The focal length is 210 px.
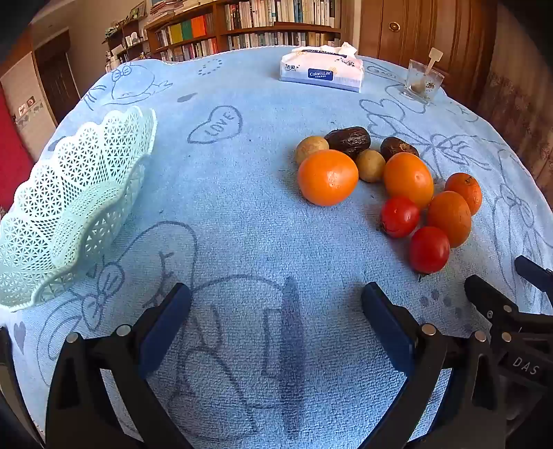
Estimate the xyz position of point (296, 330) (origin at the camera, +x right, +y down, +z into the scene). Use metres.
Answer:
(0.011, 0.051, 0.095)

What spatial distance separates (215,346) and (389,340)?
8.0cm

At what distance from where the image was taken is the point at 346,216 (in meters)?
0.137

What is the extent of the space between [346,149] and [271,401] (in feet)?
0.558

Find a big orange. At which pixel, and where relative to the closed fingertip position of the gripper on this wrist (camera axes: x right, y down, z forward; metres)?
[327, 177], offset (0.032, -0.063, -0.010)

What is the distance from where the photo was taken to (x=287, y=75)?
0.269 m

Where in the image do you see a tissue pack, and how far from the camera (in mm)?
(321, 70), 245 mm

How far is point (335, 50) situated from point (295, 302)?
369 mm

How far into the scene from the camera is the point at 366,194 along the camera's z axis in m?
0.147

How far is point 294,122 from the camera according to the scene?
20.4cm

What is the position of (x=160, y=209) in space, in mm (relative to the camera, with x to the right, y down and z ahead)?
(-85, -12, 143)

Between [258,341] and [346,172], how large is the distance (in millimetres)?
107

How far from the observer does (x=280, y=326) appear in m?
0.097

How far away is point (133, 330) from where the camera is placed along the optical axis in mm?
61

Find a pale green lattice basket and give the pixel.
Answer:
[69, 207]

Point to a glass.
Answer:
(423, 80)

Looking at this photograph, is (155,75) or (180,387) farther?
(155,75)

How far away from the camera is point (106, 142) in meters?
0.165

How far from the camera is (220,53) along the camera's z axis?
369 millimetres

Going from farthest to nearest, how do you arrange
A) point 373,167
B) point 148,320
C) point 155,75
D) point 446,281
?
point 155,75, point 373,167, point 446,281, point 148,320

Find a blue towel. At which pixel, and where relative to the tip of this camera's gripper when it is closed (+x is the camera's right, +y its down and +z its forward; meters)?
[241,214], offset (-0.021, -0.042, 0.009)

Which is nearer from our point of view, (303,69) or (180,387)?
(180,387)
